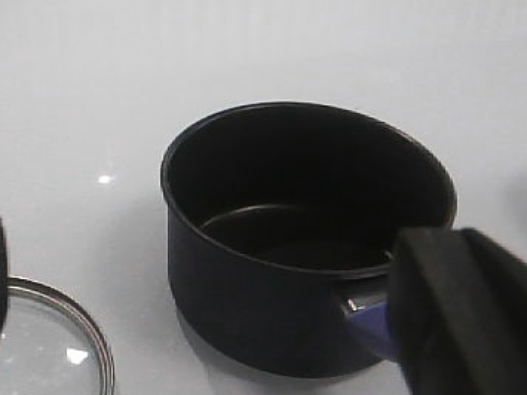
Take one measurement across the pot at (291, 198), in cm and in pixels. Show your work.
Physical span ≈ 17.0 cm
Edges: (229, 355), (344, 110)
Span in the image = √((344 - 229)² + (355 - 110)²) = 271 px
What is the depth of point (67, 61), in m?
0.74
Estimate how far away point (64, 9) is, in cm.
85.3
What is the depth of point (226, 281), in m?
0.38
